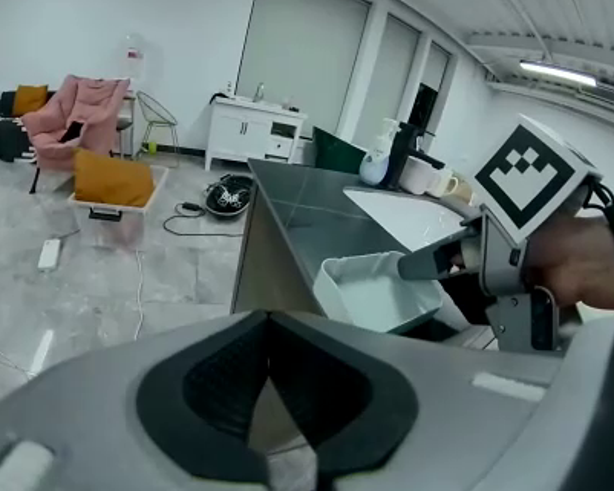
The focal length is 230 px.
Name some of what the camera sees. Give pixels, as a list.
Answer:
- container [380,286]

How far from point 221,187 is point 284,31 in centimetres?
219.1

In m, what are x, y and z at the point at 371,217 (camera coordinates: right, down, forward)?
(0.115, -0.047, 0.410)

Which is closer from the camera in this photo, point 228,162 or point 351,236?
point 351,236

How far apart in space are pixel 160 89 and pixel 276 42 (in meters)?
1.52

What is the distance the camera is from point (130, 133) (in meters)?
1.74

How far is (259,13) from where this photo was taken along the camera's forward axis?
1.81 m

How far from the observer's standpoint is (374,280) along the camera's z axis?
0.804 ft

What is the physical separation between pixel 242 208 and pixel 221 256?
1.762 ft

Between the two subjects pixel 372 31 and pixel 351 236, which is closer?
pixel 351 236

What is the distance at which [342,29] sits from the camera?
2271 mm

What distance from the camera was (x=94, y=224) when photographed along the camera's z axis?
87.7 centimetres

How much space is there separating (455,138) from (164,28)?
497.8cm

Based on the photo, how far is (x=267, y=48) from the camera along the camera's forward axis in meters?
2.10

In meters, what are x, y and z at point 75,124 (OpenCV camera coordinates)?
(-1.747, -0.862, 1.063)

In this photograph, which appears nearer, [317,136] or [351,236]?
[351,236]

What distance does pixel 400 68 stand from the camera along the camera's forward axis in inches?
112.44

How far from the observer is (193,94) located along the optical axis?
201.4 cm
